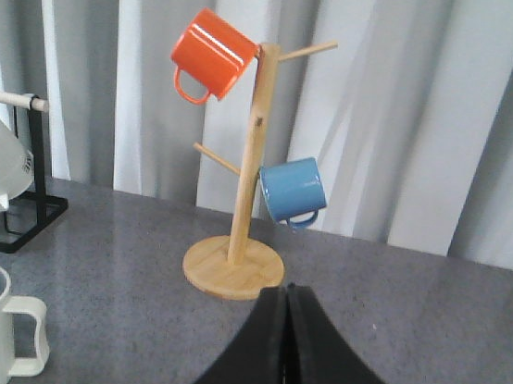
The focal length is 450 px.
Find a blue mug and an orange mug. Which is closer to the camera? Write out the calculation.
Blue mug: pixel (293, 191), depth: about 51.8 cm
Orange mug: pixel (209, 55), depth: about 45.3 cm
Comparison: 45.3 < 51.8
Answer: orange mug
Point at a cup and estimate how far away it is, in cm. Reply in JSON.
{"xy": [6, 327], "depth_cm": 36.2}
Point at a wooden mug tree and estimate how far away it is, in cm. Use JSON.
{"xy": [242, 183], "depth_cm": 53.4}
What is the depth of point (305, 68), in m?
0.630
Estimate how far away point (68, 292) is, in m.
0.502
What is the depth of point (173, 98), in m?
0.679
